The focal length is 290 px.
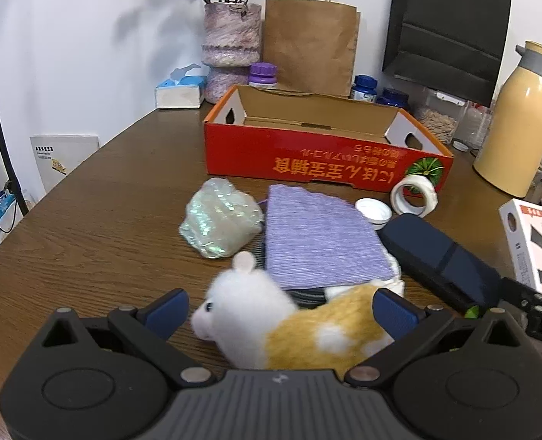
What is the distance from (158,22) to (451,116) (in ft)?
2.550

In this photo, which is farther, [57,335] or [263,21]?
[263,21]

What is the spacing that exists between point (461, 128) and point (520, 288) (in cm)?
66.6

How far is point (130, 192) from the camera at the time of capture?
0.323 meters

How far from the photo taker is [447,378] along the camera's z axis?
0.162 feet

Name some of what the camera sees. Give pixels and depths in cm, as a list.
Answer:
- plush toy [283, 329]: 14.5 cm

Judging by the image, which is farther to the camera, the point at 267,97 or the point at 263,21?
the point at 263,21

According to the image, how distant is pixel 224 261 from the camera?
0.250m

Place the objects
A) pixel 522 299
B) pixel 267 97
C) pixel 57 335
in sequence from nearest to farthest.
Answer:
pixel 57 335 < pixel 522 299 < pixel 267 97

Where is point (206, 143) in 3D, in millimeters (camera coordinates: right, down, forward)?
(-78, -92, 334)

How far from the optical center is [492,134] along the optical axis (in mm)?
424

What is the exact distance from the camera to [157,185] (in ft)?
1.115

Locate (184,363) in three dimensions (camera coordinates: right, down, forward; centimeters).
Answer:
(-2.2, 3.6, 6.3)

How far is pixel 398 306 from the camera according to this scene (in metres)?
0.110

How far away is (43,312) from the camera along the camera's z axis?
0.589 feet

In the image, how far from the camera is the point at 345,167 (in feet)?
1.130

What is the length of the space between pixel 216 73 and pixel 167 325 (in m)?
0.596

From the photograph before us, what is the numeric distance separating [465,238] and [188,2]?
2.562 feet
